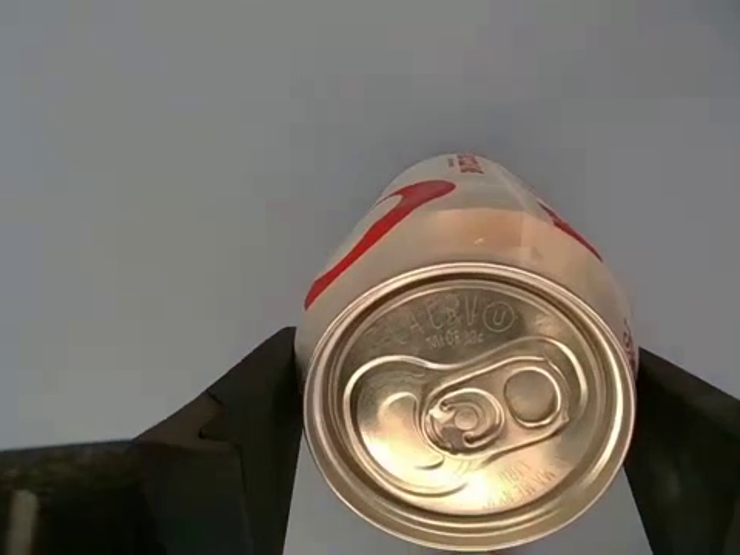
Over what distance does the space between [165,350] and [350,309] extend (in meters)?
0.18

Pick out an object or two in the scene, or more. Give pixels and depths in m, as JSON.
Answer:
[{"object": "silver can", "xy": [469, 404], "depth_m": 0.084}, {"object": "blue tabletop", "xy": [107, 170], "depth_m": 0.221}]

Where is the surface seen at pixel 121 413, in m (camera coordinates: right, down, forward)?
(-0.121, 0.067, 0.255)

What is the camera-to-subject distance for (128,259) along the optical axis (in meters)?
0.23

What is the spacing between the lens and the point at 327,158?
19.8 centimetres

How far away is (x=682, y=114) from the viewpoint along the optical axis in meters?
0.17

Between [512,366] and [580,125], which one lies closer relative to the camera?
[512,366]

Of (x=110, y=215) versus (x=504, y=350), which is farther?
(x=110, y=215)

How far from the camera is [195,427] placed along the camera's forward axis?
67 millimetres

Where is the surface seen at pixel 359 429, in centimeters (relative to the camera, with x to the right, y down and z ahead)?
(-0.2, 2.7, 8.8)

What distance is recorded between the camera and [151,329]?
0.24m

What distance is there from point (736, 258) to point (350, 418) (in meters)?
0.17

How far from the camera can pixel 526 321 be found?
0.264 feet

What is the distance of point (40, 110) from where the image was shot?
0.722 feet

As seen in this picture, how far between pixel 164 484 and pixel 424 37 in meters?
0.17

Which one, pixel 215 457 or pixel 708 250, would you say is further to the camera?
pixel 708 250

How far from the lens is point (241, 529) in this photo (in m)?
0.07

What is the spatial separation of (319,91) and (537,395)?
15.0cm
